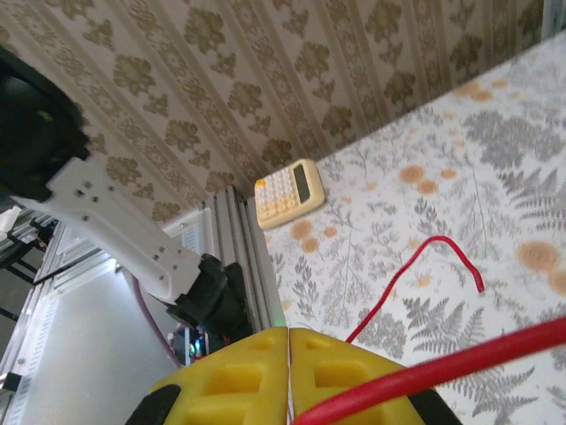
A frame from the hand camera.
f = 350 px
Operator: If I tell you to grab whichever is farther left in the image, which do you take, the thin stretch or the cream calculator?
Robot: The cream calculator
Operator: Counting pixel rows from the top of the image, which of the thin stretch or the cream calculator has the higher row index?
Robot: The thin stretch
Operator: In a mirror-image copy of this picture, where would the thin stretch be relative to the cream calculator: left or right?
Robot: Left
